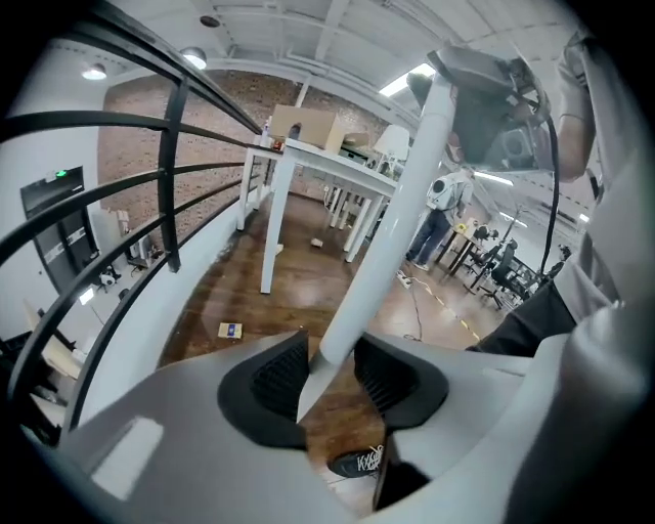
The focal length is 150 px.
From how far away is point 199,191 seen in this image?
2.746 metres

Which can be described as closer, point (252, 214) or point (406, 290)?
point (406, 290)

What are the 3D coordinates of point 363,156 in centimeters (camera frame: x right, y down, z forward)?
(19.1, -54.0, 73.0)

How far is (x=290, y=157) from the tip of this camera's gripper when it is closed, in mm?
603

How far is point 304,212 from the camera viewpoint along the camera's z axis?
8.094 ft

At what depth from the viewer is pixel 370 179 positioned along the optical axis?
62.2cm

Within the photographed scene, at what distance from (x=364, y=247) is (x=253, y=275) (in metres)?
1.488

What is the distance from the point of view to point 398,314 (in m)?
1.084

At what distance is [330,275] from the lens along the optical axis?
1.213 m

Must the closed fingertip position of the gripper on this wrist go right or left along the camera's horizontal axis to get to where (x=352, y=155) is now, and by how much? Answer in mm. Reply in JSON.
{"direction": "right", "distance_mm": 118}

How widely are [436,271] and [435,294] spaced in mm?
939

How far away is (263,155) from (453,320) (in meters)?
2.280

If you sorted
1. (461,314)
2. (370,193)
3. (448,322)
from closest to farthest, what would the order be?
(370,193)
(448,322)
(461,314)

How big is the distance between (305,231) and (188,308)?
139.7 cm

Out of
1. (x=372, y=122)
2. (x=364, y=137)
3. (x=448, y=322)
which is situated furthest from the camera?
(x=372, y=122)

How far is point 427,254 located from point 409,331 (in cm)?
153.3

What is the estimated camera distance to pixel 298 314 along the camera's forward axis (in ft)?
2.630

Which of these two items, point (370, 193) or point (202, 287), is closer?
point (202, 287)

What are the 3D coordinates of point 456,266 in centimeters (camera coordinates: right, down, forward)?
(244.0, 18.5, 242.7)

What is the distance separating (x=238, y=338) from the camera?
0.569 metres

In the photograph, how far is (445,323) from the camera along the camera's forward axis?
1148mm

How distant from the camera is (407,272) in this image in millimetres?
1823

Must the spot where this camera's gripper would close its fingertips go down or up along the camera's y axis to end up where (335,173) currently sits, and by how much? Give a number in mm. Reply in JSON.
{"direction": "up", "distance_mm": 394}

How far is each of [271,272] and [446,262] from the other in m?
3.907

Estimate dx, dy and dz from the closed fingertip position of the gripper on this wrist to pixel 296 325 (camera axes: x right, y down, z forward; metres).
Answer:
(-0.169, 0.298, 0.627)

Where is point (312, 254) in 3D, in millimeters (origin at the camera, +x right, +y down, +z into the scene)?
(-141, -24, 1405)
